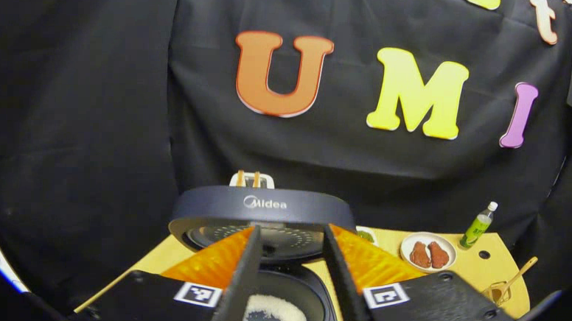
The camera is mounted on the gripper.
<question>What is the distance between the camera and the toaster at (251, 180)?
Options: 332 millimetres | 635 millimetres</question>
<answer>635 millimetres</answer>
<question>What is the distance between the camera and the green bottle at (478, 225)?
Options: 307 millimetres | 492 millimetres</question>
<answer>492 millimetres</answer>
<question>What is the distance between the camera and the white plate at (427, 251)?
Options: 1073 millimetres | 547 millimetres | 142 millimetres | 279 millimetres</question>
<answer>547 millimetres</answer>
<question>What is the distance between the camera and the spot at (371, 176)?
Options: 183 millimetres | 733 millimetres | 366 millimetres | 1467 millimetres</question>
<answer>733 millimetres</answer>
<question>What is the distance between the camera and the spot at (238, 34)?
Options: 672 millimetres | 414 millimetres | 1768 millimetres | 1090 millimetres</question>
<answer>672 millimetres</answer>
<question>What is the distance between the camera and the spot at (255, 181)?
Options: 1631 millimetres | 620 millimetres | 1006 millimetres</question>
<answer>620 millimetres</answer>
